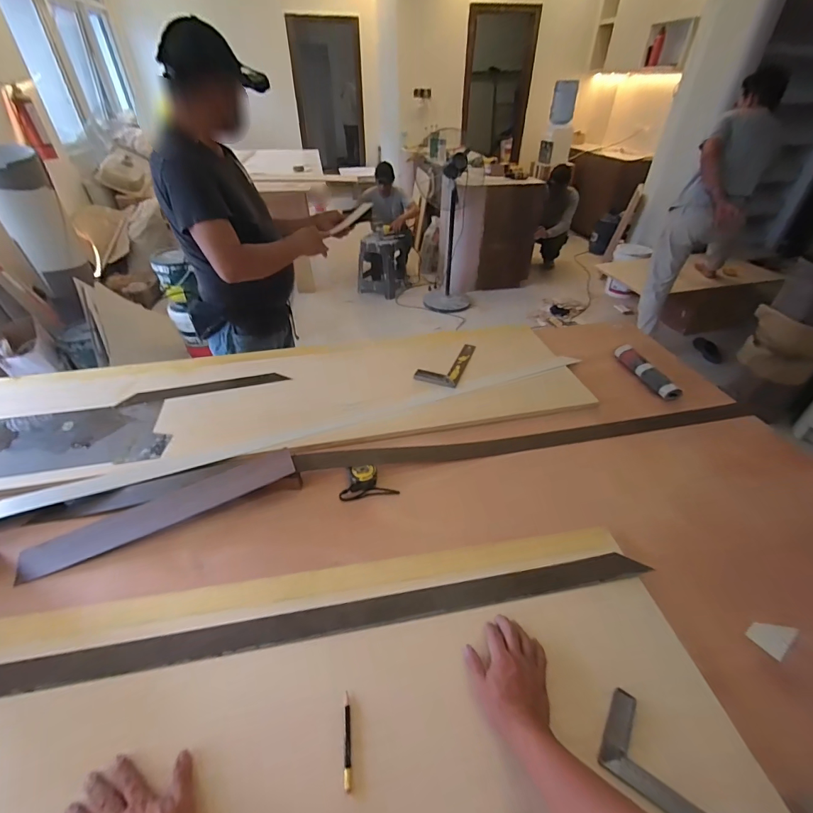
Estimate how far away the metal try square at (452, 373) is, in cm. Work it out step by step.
Edge pixels: (414, 379), (475, 347)
Actual span across the line of sight: about 21.8 cm
Span in pixels = sqrt((475 - 414)^2 + (379 - 347)^2) = 69 px
Focal length: about 400 px
Distance = focal length * actual span / span in pixels = 400 * 21.8 / 69 = 126.4 cm
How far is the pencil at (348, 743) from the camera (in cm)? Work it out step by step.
Edge pixels: (348, 694), (347, 793)
Actual span across the line of sight: about 13.2 cm
Span in pixels = sqrt((348 - 347)^2 + (793 - 694)^2) = 99 px
Distance = focal length * actual span / span in pixels = 400 * 13.2 / 99 = 53.3 cm
